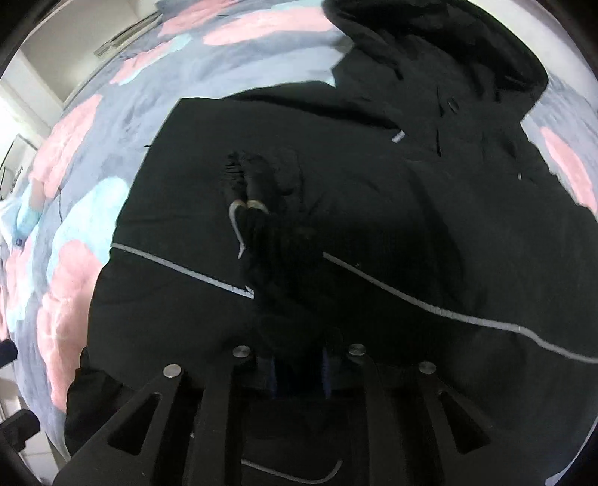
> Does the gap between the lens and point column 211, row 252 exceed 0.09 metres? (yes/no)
yes
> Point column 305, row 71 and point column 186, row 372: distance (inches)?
15.3
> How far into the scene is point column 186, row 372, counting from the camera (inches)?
2.6
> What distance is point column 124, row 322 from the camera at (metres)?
0.140
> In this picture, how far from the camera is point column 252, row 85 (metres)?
0.281
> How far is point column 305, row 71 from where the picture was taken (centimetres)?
28.0
